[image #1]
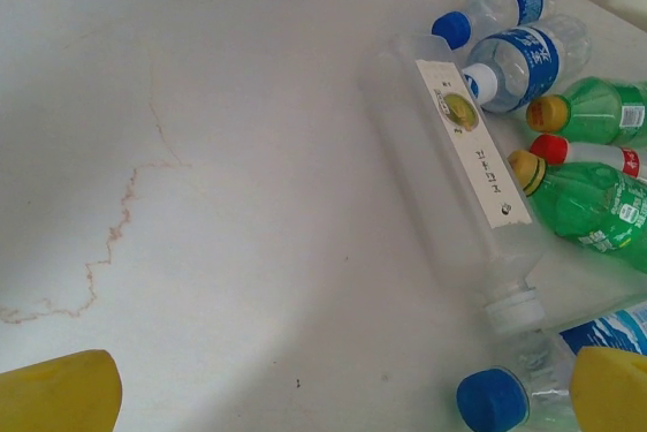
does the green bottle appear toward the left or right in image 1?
right
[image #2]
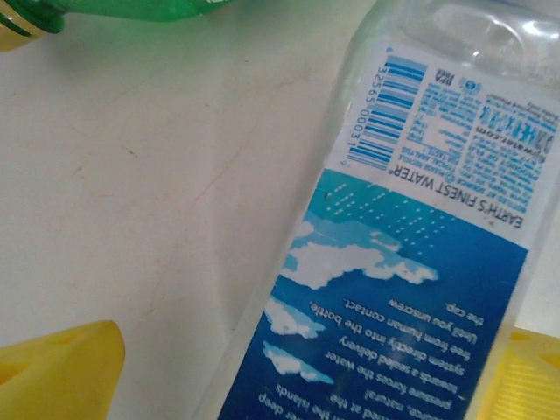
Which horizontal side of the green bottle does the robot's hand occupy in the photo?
right
